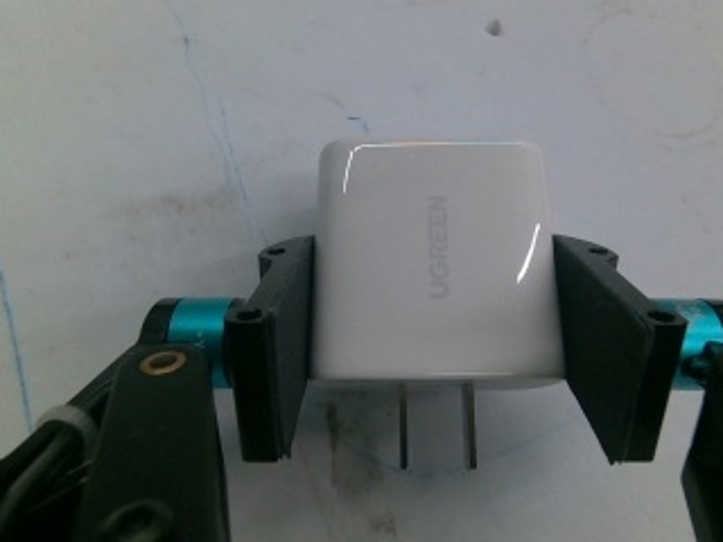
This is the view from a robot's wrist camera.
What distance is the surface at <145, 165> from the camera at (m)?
0.119 m
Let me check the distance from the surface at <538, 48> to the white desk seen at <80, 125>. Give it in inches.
5.1 in
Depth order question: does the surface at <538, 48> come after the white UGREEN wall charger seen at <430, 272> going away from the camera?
Yes
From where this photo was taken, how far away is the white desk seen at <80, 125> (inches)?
4.8 in
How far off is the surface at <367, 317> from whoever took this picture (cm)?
8.0 cm
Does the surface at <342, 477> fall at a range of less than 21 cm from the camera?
Yes
